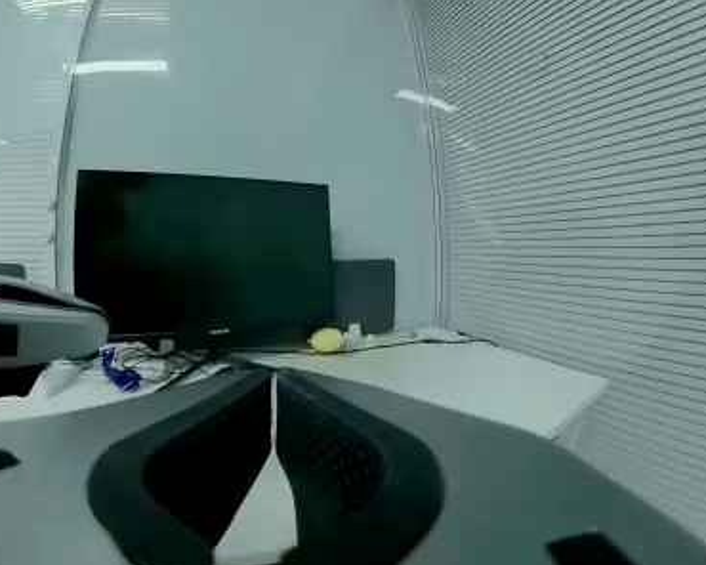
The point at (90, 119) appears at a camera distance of fifty-one centimetres.
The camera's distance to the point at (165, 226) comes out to fifty centimetres.
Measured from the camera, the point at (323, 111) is eighty-four centimetres away.
